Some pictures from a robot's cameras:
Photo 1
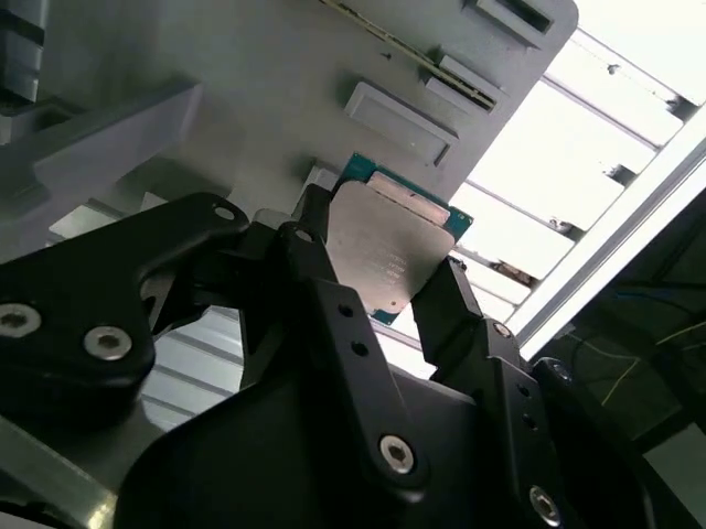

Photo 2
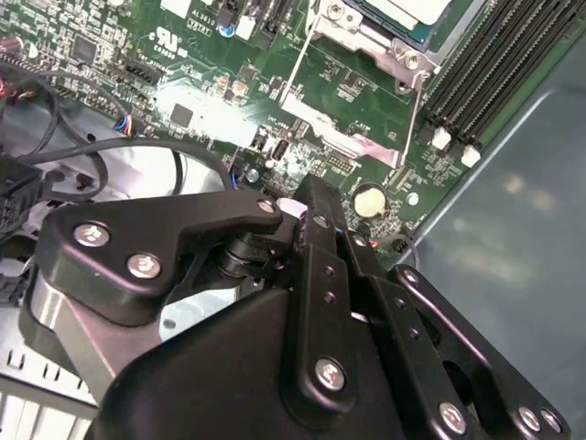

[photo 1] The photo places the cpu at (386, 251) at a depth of 14.9 cm.
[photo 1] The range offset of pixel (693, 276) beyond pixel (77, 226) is 85.3 cm.
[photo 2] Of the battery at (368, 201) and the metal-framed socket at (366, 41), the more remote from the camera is the battery.
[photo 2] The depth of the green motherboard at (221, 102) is 20.5 cm.
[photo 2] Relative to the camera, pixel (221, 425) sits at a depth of 5.5 cm.
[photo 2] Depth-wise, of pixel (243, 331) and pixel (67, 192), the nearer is pixel (243, 331).
